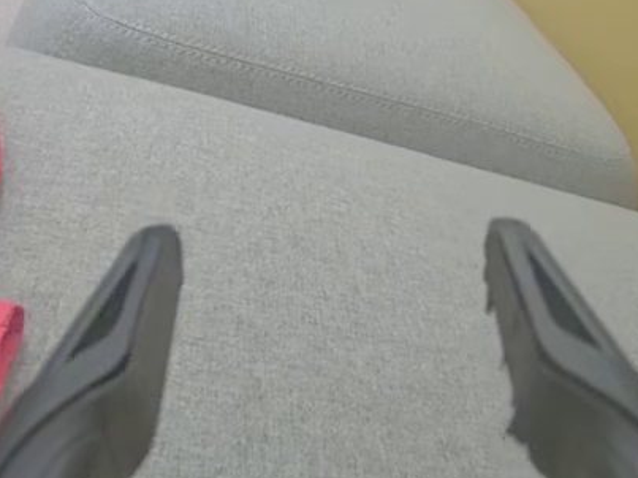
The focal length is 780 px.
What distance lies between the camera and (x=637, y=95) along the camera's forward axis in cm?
79.7

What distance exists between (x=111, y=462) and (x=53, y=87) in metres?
0.323

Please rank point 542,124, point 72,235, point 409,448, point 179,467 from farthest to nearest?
1. point 542,124
2. point 72,235
3. point 409,448
4. point 179,467

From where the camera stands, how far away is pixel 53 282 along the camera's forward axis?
0.837 feet

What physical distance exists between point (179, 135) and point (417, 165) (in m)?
0.139

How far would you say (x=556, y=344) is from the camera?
0.270 ft

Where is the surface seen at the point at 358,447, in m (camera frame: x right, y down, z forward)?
(0.012, 0.064, 0.245)

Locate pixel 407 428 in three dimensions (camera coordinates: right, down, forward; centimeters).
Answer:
(2.9, 6.1, 25.6)

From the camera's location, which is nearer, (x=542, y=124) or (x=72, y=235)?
(x=72, y=235)

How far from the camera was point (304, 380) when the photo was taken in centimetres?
25.8

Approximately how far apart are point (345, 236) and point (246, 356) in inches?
3.75

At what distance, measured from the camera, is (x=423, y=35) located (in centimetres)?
67.1

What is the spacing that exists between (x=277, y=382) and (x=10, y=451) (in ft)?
0.602

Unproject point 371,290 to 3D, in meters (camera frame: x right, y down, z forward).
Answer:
(0.021, 0.020, 0.308)

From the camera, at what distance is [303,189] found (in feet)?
1.180

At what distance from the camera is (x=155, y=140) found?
35.5 centimetres

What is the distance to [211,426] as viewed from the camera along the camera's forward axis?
0.760ft

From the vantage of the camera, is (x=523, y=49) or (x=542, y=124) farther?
(x=523, y=49)

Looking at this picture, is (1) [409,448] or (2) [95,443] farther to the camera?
(1) [409,448]

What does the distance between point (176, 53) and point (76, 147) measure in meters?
0.248

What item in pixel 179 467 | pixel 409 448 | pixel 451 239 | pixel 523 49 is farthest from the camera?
pixel 523 49

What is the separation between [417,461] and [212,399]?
6.7 cm

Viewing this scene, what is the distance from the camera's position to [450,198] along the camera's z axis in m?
0.408
